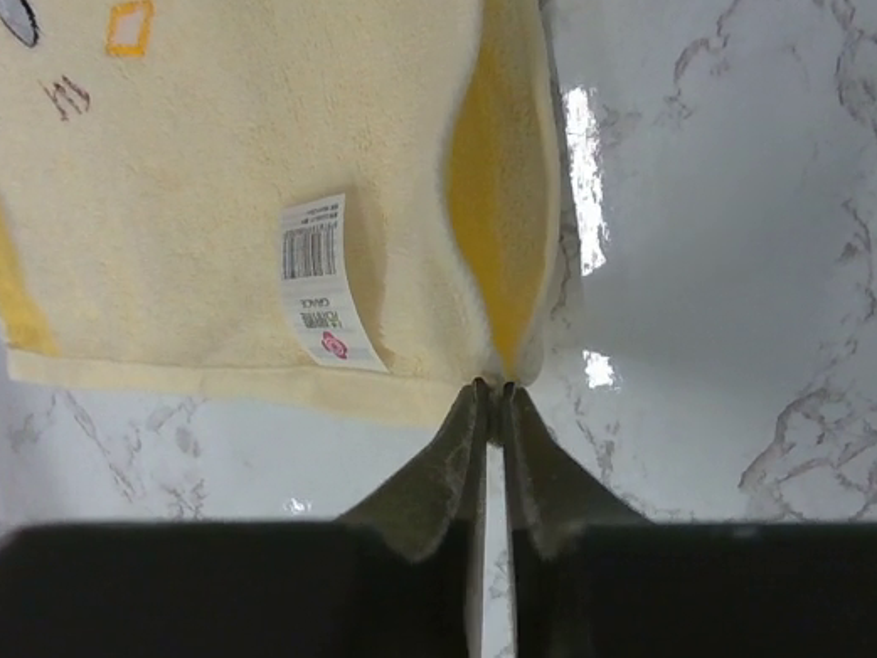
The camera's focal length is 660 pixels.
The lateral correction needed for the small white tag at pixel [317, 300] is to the left.
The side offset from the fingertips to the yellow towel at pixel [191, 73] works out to 8 cm to the left.
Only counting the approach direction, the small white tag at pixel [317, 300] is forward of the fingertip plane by 3 cm.
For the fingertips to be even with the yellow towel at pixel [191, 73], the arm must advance 8 cm.
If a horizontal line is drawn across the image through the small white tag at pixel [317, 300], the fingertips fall below it.
